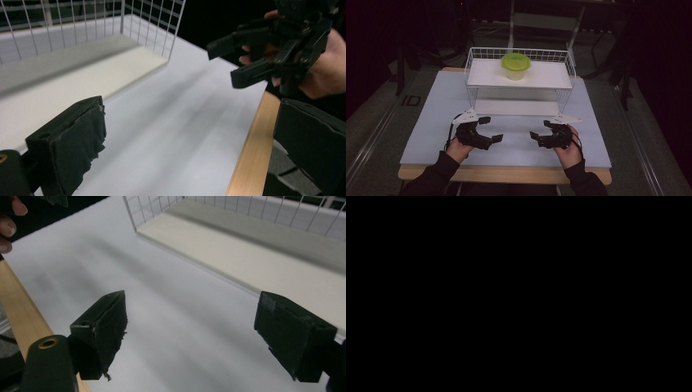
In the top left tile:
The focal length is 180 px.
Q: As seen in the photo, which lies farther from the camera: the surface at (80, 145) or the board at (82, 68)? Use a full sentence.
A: Between the board at (82, 68) and the surface at (80, 145), the one that lies farther from the camera is the board at (82, 68).
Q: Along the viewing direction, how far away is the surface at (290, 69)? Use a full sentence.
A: The surface at (290, 69) lies at roughly 17.6 cm from the camera.
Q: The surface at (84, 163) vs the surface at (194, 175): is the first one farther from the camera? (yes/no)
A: no
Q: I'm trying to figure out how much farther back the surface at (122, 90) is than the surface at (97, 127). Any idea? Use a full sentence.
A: The front-to-back separation from the surface at (97, 127) back to the surface at (122, 90) is 23.5 cm.
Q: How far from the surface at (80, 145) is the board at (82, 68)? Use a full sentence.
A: The direct distance between the board at (82, 68) and the surface at (80, 145) works out to 28.8 cm.
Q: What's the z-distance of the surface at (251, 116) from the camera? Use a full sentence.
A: The image puts the surface at (251, 116) at a depth of 36.4 cm.
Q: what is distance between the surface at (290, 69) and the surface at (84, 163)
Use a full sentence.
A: The vector from the surface at (290, 69) to the surface at (84, 163) has a length of 19.3 cm.
